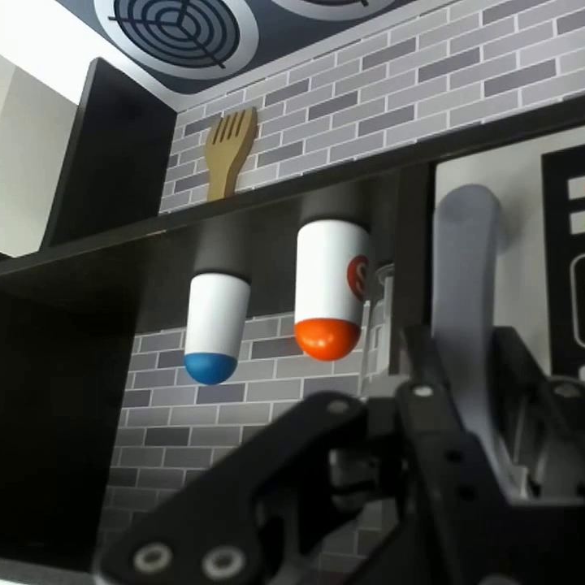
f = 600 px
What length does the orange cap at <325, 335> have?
~1.0 inches
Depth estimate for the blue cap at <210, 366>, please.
~12.7 inches
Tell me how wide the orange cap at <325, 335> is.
~0.7 inches
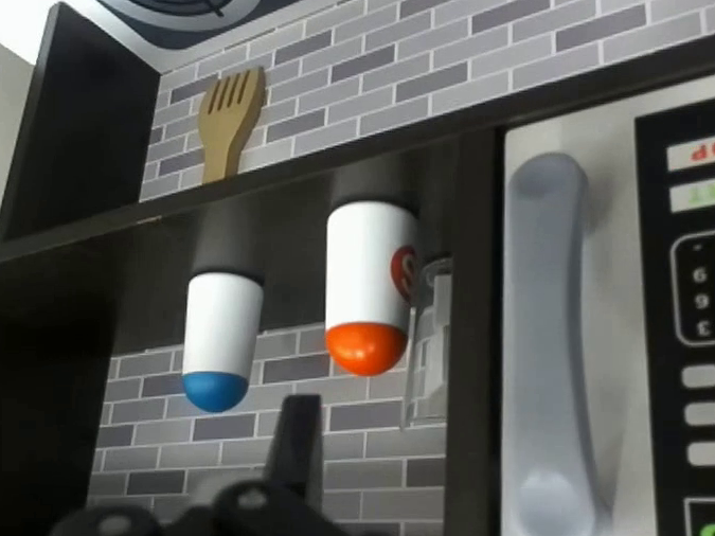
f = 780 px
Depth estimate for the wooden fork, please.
~19.3 inches
